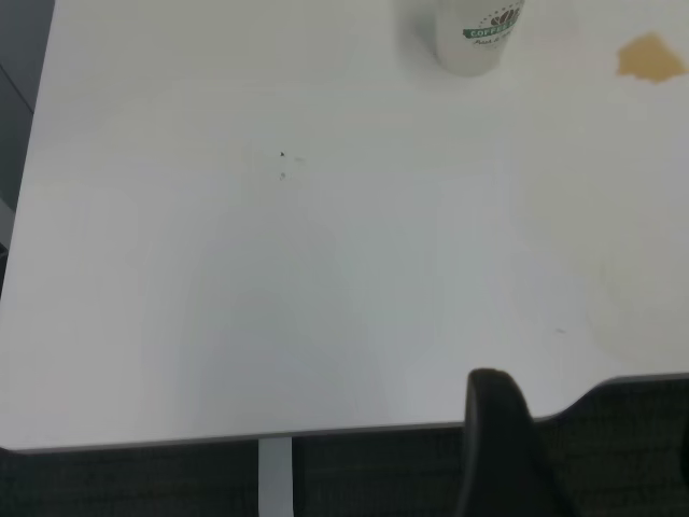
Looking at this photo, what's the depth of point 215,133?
57.8 cm
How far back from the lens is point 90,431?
47.1 cm
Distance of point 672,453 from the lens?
130.9 cm
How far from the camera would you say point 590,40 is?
61.0 cm
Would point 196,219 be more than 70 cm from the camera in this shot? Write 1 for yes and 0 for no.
0
